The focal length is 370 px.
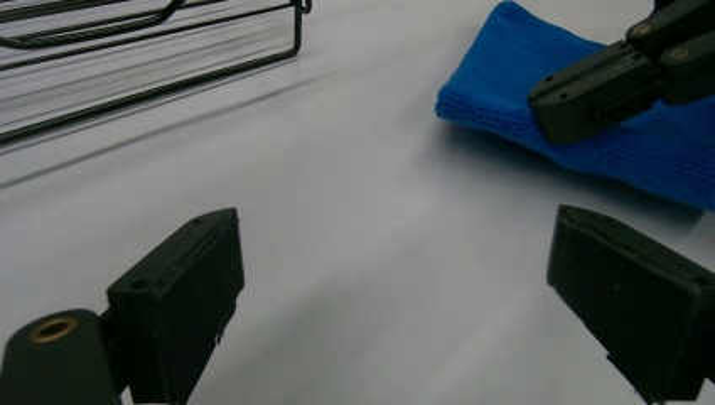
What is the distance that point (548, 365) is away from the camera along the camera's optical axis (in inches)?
5.05

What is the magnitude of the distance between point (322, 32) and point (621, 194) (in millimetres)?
199

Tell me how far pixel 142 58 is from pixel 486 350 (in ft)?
0.749

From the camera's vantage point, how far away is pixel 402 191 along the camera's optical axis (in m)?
0.168

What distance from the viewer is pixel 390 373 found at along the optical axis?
4.78 inches

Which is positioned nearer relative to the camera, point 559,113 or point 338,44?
point 559,113

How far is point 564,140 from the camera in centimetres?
14.7

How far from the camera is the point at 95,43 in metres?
0.209

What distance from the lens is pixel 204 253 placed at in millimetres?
72

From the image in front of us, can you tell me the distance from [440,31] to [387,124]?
11.3 cm

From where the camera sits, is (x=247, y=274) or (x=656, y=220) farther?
(x=656, y=220)

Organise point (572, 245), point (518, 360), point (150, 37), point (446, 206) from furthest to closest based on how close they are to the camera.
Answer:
point (150, 37) → point (446, 206) → point (518, 360) → point (572, 245)

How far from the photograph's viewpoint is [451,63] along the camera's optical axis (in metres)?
0.235

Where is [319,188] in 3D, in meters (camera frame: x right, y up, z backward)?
(-0.016, 0.006, -0.164)

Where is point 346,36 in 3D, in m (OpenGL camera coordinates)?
(-0.006, 0.110, -0.242)

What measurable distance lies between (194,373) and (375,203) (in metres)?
0.106

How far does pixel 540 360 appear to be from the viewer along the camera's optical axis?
0.423 ft
